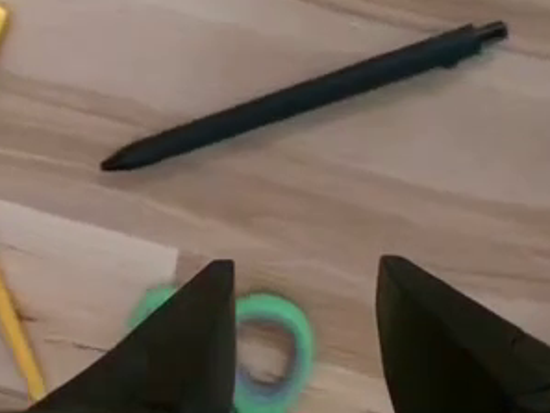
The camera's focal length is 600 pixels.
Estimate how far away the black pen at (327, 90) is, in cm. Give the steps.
Actual size: about 14.5 cm
Endpoints: (100, 167), (506, 30)
Size in the image = sqrt((506 - 100)^2 + (167 - 30)^2) = 428 px
Depth = focal length * actual size / size in the image = 600 * 14.5 / 428 = 20.3 cm
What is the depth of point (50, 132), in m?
0.23
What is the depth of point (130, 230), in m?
0.23
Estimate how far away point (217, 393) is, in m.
0.08
